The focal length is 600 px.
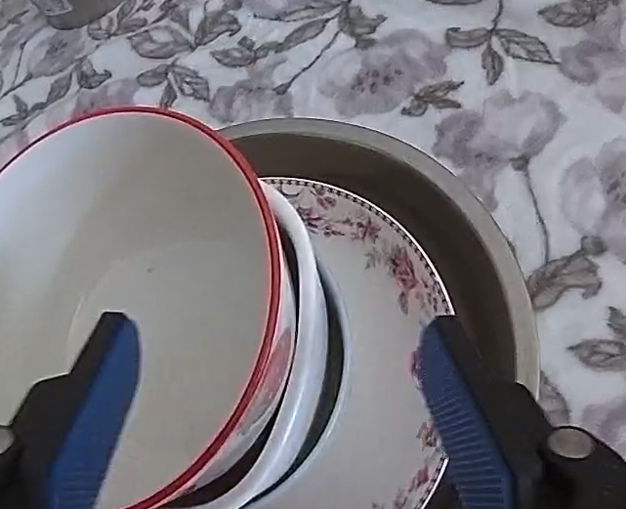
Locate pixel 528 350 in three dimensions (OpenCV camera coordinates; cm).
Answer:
(7.3, 3.4, 19.2)

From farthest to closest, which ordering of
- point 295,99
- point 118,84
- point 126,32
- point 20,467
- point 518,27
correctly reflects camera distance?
point 126,32
point 118,84
point 295,99
point 518,27
point 20,467

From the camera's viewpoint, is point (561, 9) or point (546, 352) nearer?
point (546, 352)

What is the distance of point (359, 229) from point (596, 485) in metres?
0.18

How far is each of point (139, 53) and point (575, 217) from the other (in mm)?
321

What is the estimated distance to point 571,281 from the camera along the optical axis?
0.25 m

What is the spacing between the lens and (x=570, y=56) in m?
0.30

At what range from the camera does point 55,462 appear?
0.08 metres

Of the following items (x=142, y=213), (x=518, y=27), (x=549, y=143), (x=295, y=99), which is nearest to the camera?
(x=142, y=213)

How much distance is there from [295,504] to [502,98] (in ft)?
0.74

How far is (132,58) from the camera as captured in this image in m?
0.41

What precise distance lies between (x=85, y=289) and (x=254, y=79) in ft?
0.70

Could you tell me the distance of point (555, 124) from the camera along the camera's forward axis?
28.6 cm

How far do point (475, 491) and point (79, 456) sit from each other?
2.38 inches

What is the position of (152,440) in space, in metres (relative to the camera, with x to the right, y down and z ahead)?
(-0.045, 0.055, 0.163)

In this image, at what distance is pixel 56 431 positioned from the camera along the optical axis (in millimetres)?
84

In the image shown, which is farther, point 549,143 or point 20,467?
point 549,143

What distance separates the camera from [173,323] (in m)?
0.19

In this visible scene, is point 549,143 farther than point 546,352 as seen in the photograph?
Yes

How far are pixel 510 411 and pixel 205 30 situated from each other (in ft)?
1.23

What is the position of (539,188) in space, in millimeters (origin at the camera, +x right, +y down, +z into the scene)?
(110, -30, 276)

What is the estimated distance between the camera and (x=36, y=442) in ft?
0.27

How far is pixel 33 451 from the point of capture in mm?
79
